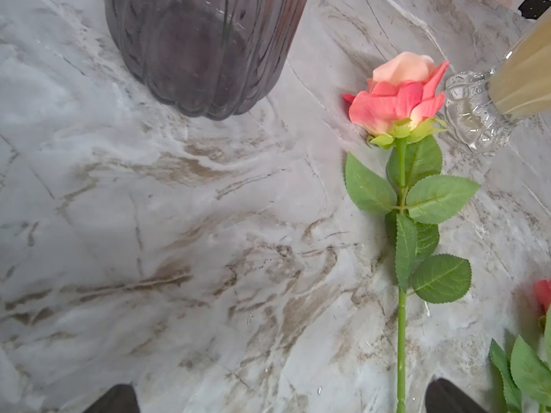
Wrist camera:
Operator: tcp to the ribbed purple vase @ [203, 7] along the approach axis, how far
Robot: Around 93 mm
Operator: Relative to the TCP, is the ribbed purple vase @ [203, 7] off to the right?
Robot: No
